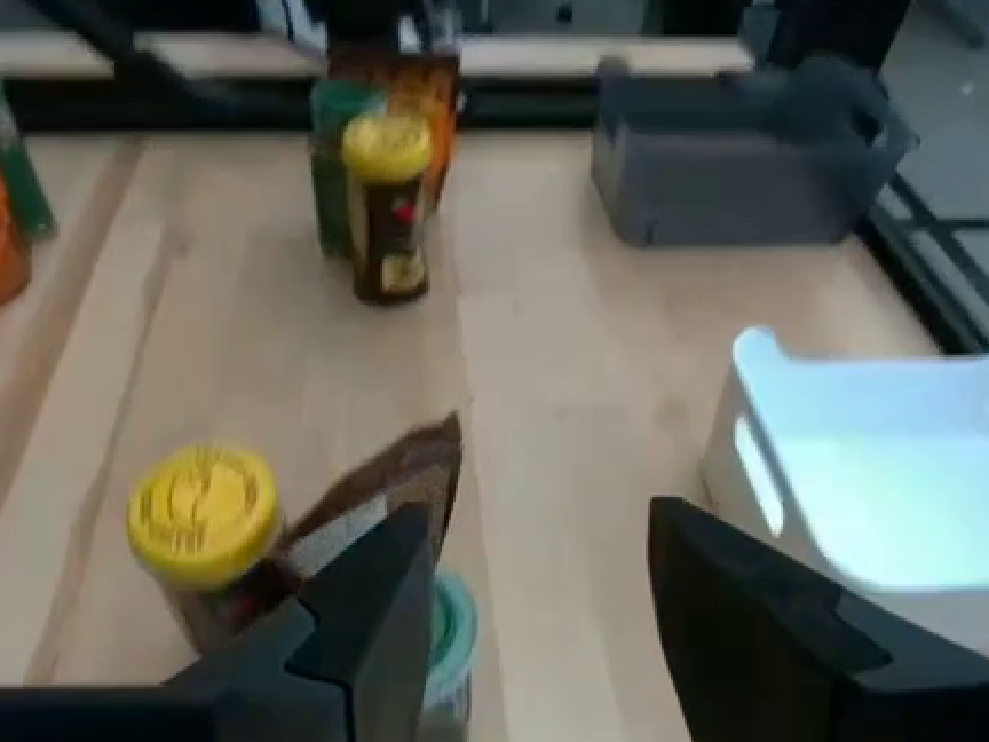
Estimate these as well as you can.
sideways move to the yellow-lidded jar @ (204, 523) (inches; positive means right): -4
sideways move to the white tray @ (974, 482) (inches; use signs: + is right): 10
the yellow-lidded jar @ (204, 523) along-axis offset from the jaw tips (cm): 11
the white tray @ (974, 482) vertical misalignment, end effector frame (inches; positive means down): 5
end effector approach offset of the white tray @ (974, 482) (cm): 25
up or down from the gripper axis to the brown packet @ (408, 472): down
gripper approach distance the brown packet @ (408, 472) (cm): 13
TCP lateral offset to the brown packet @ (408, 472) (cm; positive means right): -3
